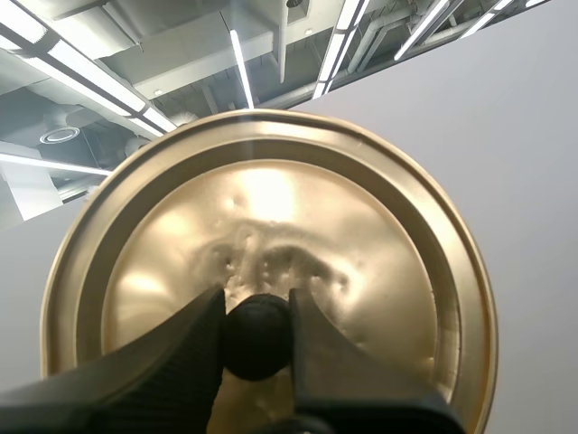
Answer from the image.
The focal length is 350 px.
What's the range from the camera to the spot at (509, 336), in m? 0.383 m
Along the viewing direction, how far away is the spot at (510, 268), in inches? 15.0 in
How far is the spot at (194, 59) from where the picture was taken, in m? 2.661 m
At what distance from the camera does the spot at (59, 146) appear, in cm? 278.6 cm
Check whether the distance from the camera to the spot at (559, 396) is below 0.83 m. yes
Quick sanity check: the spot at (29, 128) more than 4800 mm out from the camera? no
